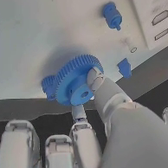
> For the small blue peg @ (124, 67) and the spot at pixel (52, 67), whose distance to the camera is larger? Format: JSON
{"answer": "small blue peg @ (124, 67)"}
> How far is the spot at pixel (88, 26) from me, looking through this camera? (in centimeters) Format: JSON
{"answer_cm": 11.4}
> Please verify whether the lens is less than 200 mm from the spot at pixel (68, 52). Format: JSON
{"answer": true}
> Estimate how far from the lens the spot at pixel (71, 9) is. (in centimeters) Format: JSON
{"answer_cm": 9.3}
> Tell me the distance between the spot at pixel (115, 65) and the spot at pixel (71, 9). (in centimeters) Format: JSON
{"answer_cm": 12.9}
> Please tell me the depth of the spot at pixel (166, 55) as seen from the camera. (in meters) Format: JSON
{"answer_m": 0.244}
